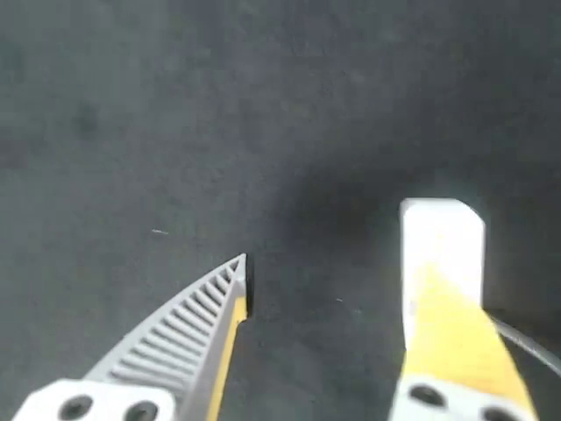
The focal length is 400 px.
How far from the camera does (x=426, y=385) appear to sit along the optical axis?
0.244ft

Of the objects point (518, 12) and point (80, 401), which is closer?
point (80, 401)

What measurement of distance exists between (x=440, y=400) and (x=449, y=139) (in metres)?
0.08

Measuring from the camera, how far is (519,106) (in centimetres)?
12.1

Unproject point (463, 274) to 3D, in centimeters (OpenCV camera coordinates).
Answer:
(5.5, 2.0, 11.5)

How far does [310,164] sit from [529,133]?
0.220 feet

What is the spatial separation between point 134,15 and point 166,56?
0.052 ft

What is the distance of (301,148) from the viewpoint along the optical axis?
0.419ft

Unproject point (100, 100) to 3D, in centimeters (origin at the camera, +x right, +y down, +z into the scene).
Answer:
(-5.6, -3.4, 13.1)

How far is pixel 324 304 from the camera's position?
13.8 centimetres

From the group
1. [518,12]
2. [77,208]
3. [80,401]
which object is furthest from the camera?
[77,208]

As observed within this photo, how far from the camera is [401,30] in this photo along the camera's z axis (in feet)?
0.39

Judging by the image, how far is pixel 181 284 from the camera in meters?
0.14

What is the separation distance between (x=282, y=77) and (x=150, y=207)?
0.201ft

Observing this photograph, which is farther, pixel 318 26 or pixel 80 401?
pixel 318 26

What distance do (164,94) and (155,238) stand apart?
48 mm

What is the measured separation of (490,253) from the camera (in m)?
0.13

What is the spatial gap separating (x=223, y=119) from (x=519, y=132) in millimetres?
92

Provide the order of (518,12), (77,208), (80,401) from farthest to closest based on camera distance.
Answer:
1. (77,208)
2. (518,12)
3. (80,401)

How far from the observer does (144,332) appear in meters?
0.09

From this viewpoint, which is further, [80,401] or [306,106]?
[306,106]

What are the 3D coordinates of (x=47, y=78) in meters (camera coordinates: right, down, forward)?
(-0.073, -0.042, 0.131)

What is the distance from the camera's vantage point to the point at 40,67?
0.13 m
